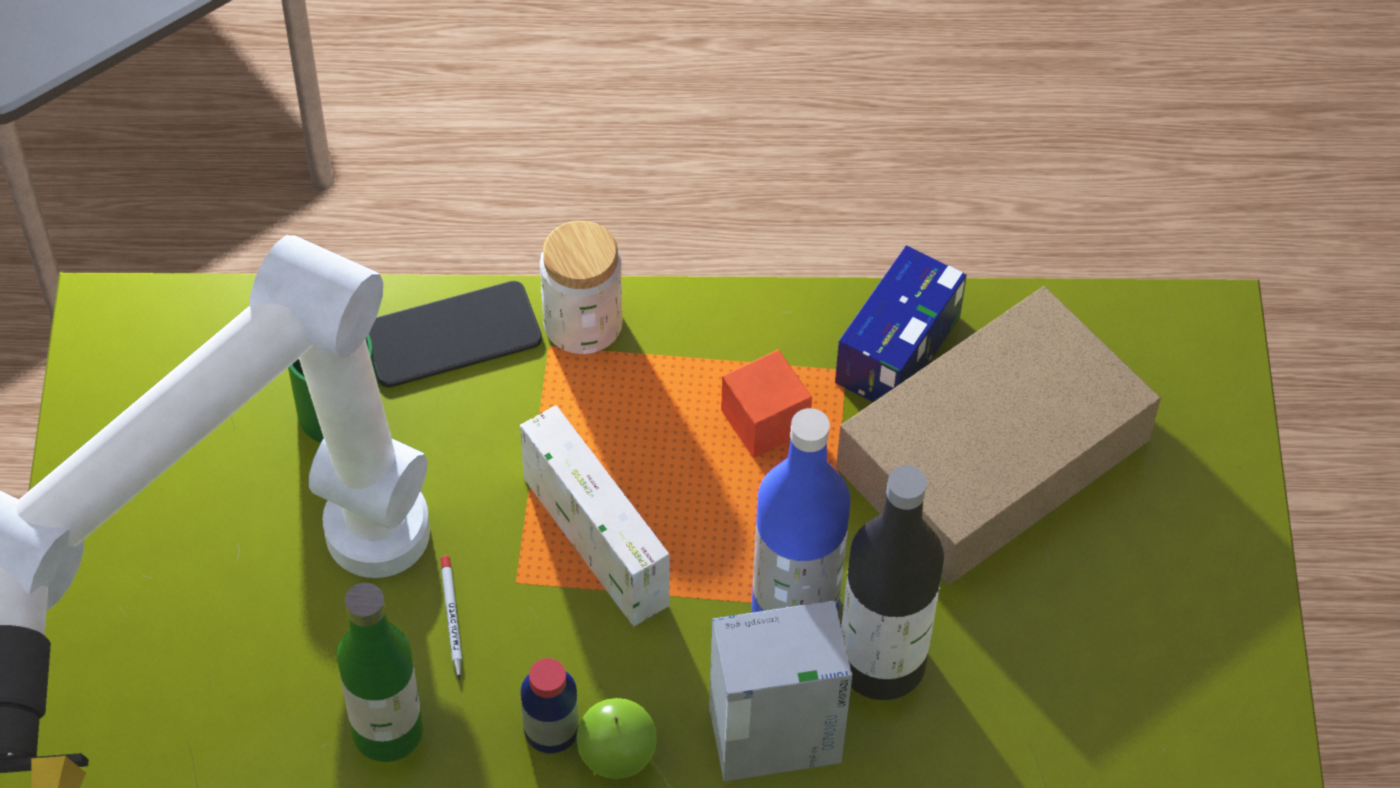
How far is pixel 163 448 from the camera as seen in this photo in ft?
7.157

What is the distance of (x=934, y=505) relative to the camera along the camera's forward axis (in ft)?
8.238

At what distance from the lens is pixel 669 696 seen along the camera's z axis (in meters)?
2.491

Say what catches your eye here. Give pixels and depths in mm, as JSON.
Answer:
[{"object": "jar", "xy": [581, 287], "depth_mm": 2586}, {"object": "pen", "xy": [451, 613], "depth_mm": 2521}]

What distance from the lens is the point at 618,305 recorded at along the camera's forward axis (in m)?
2.644

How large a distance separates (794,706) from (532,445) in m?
0.350

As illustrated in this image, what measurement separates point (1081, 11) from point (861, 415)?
147.8cm

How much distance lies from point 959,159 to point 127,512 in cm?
150.0

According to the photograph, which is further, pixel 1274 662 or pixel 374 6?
pixel 374 6

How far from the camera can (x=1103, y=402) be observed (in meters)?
2.570

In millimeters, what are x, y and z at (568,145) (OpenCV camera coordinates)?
(-170, -321, 3758)

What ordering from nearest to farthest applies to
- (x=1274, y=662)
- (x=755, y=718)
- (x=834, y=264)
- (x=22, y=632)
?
(x=22, y=632) < (x=755, y=718) < (x=1274, y=662) < (x=834, y=264)

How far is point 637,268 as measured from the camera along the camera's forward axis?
365.5 centimetres

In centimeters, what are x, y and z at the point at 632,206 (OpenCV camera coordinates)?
(-8.6, -23.9, 370.7)

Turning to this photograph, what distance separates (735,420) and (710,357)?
0.085m

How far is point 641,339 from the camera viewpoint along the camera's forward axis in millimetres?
2688

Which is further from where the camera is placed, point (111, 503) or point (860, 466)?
point (860, 466)

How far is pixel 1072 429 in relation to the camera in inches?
100.57
